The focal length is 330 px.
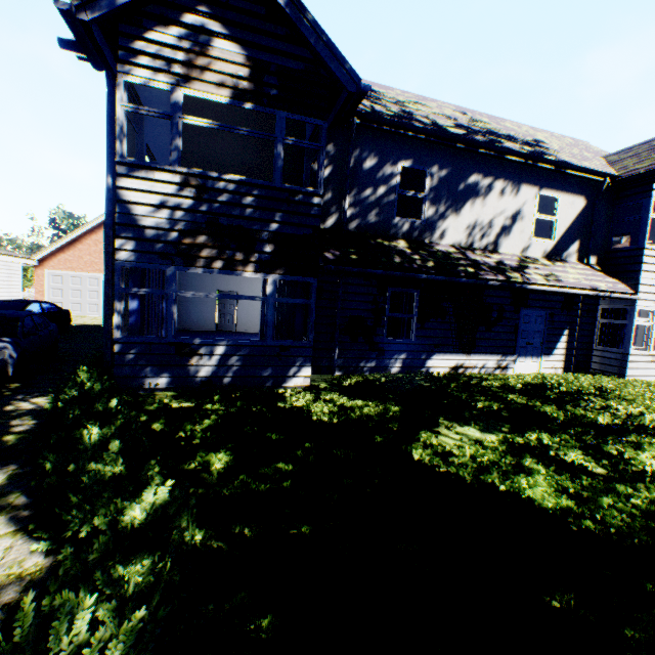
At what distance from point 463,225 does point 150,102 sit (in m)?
10.2

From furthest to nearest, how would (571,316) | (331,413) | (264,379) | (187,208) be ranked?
(571,316) → (264,379) → (187,208) → (331,413)

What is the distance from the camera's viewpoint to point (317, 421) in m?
6.02

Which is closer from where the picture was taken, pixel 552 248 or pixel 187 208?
pixel 187 208

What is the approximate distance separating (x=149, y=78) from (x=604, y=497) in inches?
407

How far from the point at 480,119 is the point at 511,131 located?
1.41 m

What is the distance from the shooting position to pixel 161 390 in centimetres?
705

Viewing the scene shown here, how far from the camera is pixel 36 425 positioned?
19.2 feet

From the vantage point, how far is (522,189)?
10.5 metres

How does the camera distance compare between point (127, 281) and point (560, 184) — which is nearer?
point (127, 281)

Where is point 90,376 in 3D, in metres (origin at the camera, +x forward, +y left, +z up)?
(6.56, 4.74, -0.97)

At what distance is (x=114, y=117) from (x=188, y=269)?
12.7 feet

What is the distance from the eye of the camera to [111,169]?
23.5 feet

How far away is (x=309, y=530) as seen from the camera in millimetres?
3377

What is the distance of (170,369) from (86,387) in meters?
1.49

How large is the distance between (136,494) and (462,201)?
411 inches

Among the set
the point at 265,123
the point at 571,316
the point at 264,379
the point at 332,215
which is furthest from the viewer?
the point at 265,123

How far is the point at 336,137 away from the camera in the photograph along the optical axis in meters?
8.62

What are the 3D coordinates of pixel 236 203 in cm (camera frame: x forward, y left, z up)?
(702, 194, 266)

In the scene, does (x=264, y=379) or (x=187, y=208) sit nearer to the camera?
(x=187, y=208)

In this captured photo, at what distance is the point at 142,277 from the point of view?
692 centimetres

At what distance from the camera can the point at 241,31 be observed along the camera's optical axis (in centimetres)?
671

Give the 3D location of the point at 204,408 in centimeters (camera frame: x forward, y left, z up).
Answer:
(595, 224, -148)
